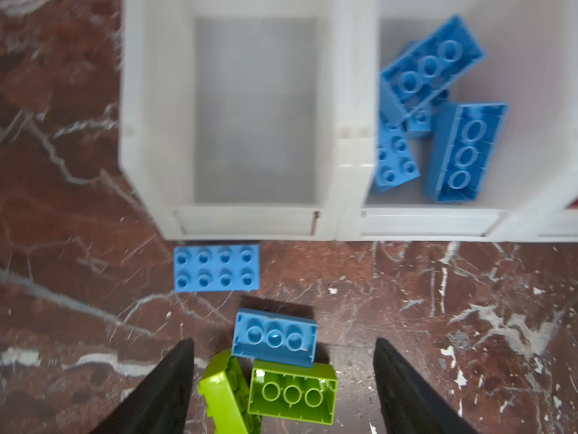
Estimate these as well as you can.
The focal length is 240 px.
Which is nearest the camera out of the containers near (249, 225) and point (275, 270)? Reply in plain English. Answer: The nearer one is the containers near (249, 225).
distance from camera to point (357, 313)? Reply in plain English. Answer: Point (357, 313) sits about 20.5 cm away.
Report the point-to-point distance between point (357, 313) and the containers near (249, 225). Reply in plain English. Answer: About 11.6 cm, straight-line.
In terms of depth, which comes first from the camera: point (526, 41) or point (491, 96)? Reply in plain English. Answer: Closer: point (526, 41)
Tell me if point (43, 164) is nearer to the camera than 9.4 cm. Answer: no
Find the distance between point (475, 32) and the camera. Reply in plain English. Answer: 19.1 cm or so.
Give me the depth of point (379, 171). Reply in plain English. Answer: Depth: 18.2 cm.
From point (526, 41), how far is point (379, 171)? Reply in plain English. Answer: About 10.7 cm apart.
